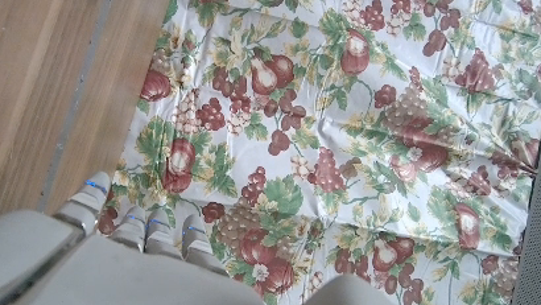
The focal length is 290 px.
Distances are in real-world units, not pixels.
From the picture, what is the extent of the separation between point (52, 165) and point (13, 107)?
0.293 feet

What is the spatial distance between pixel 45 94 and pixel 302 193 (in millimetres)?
462

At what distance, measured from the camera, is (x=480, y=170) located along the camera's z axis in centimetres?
73.8

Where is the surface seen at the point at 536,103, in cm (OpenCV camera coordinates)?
(57.6, -9.3, 78.8)

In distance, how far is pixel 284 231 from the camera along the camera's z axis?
22.34 inches

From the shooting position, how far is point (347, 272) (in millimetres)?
610

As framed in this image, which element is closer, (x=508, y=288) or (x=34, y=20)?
(x=34, y=20)

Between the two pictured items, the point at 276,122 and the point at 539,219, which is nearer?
the point at 276,122

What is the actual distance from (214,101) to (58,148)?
13.78 inches

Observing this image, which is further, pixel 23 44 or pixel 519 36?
pixel 519 36

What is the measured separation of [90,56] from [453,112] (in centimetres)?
70.6

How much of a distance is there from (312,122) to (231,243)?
0.285m

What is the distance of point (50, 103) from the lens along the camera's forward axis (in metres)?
0.213

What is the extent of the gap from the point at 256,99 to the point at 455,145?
43.2 cm

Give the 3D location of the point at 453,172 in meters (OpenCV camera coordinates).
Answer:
(0.387, 0.045, 0.725)

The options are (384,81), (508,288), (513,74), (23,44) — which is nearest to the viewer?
(23,44)

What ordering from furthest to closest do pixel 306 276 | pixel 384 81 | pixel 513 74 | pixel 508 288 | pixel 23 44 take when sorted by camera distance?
pixel 513 74, pixel 508 288, pixel 384 81, pixel 306 276, pixel 23 44

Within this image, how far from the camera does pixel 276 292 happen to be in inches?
21.79

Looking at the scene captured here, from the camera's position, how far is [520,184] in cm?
75.6

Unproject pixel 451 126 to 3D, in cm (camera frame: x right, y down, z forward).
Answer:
(36.3, -4.5, 69.4)

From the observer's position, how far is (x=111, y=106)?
36.6 cm

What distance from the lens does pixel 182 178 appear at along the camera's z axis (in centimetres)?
51.4

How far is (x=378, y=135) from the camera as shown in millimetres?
680
